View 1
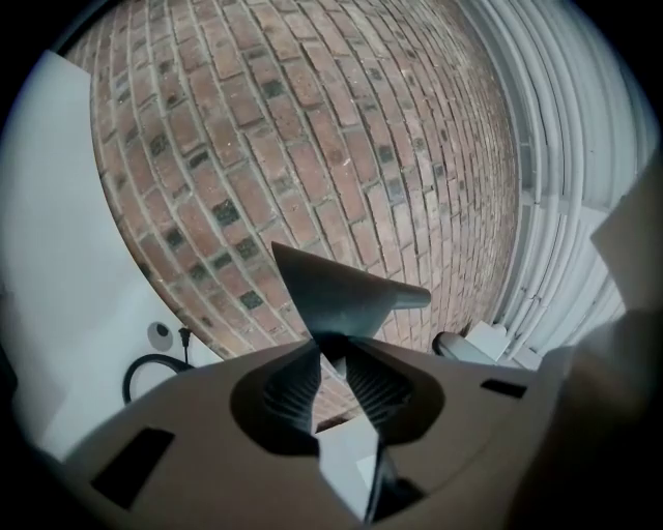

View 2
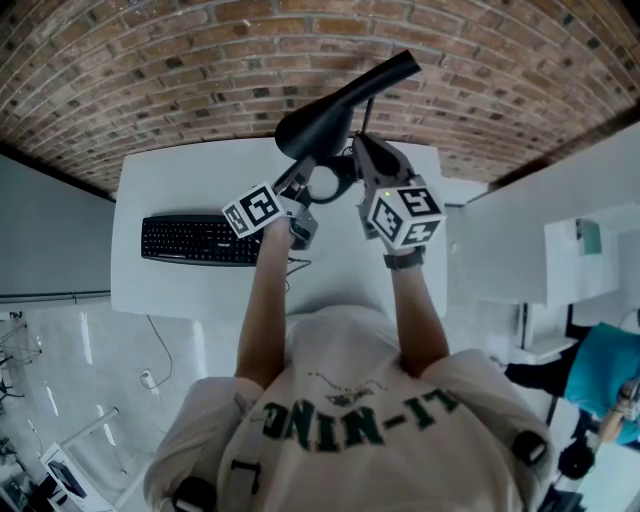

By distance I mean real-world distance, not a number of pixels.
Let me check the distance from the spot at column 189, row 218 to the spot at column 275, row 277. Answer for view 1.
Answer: 201 millimetres
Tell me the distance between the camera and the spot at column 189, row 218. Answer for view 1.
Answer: 217 millimetres
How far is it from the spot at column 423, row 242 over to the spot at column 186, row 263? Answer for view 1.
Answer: 584 millimetres
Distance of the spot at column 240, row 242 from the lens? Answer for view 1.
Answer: 267 millimetres
